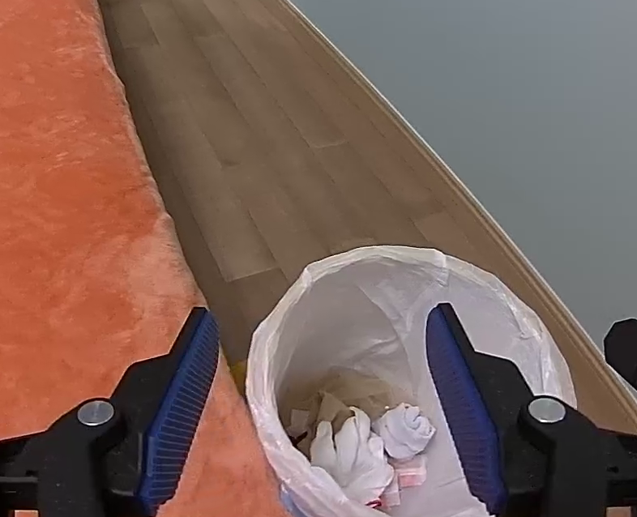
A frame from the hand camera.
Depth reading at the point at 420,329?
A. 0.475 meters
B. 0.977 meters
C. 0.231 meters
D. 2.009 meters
A
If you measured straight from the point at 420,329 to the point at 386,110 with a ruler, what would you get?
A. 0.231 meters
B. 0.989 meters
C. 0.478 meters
B
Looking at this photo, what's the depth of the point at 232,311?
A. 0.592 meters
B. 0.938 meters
B
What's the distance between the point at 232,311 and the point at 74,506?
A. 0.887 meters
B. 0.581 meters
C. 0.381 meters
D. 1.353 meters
A
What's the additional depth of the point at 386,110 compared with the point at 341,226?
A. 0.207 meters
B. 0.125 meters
A
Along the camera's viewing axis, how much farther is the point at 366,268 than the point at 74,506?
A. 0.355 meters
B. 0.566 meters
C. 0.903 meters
A
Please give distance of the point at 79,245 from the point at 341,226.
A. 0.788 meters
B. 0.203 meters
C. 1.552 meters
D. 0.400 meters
A
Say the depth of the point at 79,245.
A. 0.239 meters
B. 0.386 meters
B
